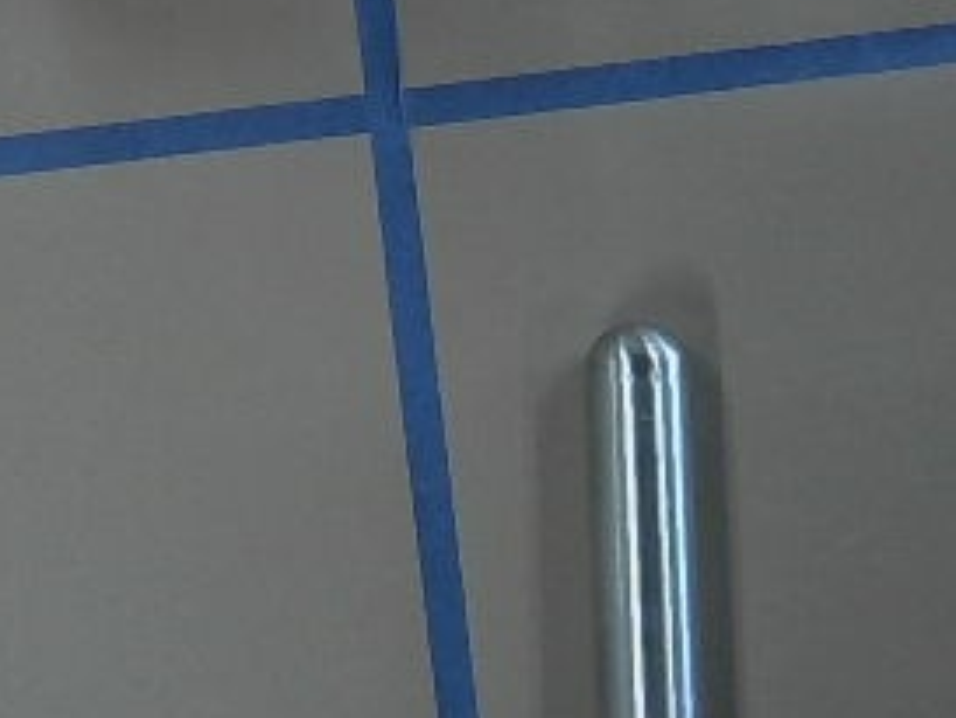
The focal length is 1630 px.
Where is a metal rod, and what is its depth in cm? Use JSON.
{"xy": [639, 383], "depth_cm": 38.4}
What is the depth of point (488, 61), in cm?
40.3
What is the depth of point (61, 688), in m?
0.403
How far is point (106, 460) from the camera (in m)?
0.404
